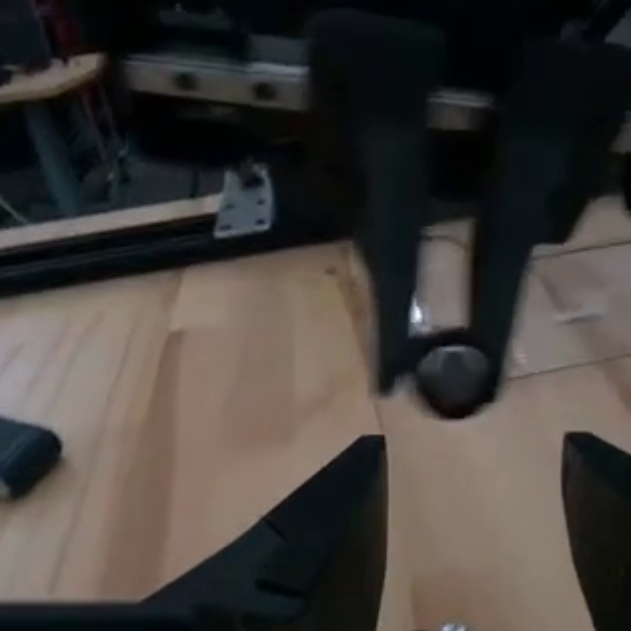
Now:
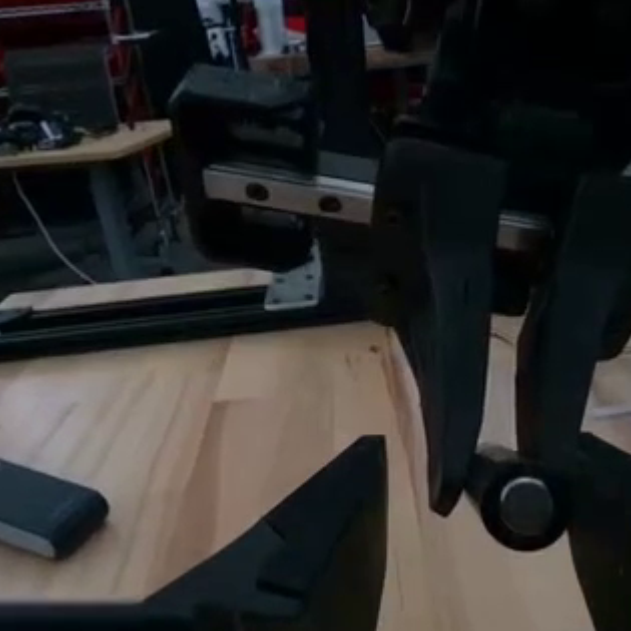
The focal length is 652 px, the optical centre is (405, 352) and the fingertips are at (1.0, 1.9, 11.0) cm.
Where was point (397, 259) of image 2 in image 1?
[336, 148]
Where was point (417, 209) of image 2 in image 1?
[349, 86]
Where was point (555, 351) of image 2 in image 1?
[497, 232]
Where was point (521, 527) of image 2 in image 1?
[451, 393]
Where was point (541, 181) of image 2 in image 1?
[486, 53]
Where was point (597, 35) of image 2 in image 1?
out of view
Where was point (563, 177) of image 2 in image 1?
[507, 47]
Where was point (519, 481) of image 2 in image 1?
[450, 350]
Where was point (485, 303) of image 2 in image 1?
[424, 184]
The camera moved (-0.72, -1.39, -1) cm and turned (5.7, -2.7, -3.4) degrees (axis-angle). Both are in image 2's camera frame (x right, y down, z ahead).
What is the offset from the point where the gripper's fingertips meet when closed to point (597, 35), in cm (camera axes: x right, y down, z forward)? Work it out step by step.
In image 1: out of view, so can't triangulate
Depth ≈ 15.7 cm
Right of the camera = (x - centre x) * depth / focal length = (597 - 405) * 15.7 / 652 = 4.6 cm
Down from the camera = (y - centre y) * depth / focal length = (35 - 352) * 15.7 / 652 = -7.6 cm
Offset = (right, down, depth) - fingertips = (4.6, -7.6, 15.7) - (1.0, 1.9, 11.0) = (3.6, -9.5, 4.7) cm
Between the fingers? no
